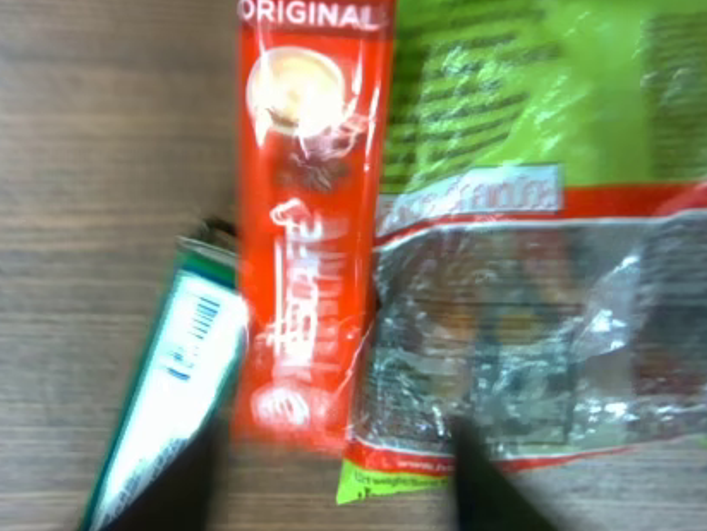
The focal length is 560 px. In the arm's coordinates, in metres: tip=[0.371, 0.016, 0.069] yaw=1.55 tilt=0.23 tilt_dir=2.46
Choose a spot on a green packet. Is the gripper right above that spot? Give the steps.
Green packet: pixel (184, 385)
Spot straight below the gripper: (310, 349)
Error right in the image: about -0.031 m
Error up in the image: about -0.014 m
Image right, in the arm's axes = (cos(yaw), sin(yaw)) = (cos(1.55), sin(1.55)) = (0.021, 1.000)
Image up, in the arm's axes = (-sin(yaw), cos(yaw)) = (-1.000, 0.021)
Move = error right * image right + error up * image up = -0.031 * (0.021, 1.000) + (-0.014) * (-1.000, 0.021) = (0.013, -0.031) m
Target = tip + move = (0.371, 0.016) + (0.013, -0.031) = (0.384, -0.015) m
Distance to move = sqrt(0.013^2 + (-0.031)^2) = 0.034 m
Lined up (within 0.02 m)? 0.034 >= 0.02, so no
